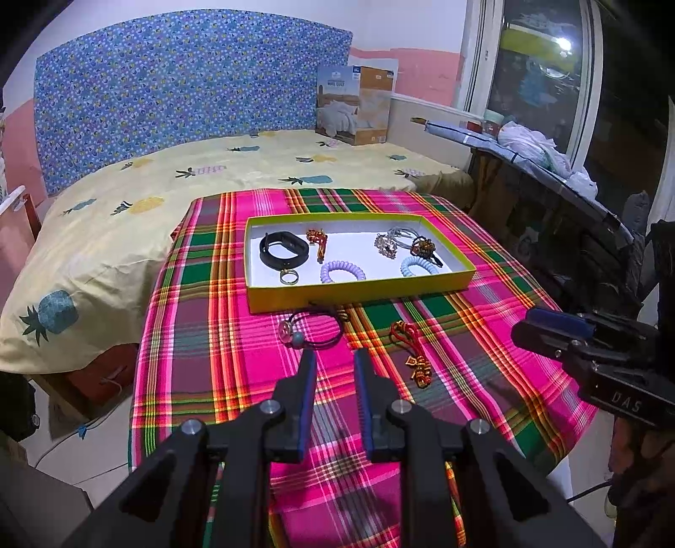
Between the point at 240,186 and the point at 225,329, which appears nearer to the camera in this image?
the point at 225,329

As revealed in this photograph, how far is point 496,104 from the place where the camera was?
3.222 ft

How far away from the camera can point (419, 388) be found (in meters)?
0.21

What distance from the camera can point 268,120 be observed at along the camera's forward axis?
4.258 feet

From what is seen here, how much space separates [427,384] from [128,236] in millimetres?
622

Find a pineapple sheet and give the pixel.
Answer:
(127,219)

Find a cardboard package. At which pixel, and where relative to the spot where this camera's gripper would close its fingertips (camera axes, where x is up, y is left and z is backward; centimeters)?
[355, 111], offset (105.6, -12.1, -109.7)

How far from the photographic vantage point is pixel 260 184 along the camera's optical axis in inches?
27.70

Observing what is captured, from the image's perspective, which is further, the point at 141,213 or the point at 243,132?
the point at 243,132

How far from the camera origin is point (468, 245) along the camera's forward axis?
1.387 feet

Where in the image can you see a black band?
[283, 250]

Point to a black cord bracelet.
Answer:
[314,331]

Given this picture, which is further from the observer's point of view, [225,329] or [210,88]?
[210,88]

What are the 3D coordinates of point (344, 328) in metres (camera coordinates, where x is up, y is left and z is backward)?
(-0.038, -0.010, -0.247)

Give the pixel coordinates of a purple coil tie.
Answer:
(343, 271)

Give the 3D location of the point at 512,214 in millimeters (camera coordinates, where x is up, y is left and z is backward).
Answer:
(421, -1001, -1155)

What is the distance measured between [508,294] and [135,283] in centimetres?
66.7

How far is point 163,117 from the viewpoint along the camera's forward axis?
2.905 ft

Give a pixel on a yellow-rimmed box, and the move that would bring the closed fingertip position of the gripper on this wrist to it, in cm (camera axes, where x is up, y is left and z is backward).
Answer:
(359,295), offset (2.8, -2.7, -13.7)

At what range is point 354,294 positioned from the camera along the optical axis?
0.868ft

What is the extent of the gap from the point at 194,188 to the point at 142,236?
296 mm

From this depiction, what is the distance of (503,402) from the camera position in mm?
193

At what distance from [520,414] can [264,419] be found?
0.25 m
